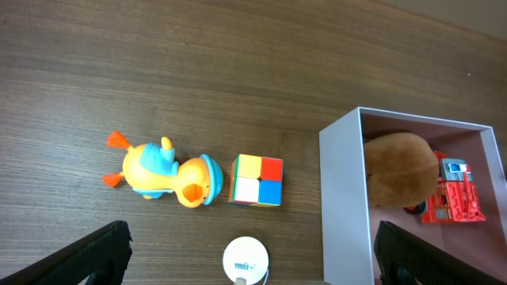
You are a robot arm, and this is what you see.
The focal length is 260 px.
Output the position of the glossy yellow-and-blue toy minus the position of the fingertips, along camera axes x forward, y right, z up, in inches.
(6.2, -3.8, 0.1)

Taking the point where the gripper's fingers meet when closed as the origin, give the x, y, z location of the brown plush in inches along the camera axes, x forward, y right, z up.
(7.5, 6.5, 0.6)

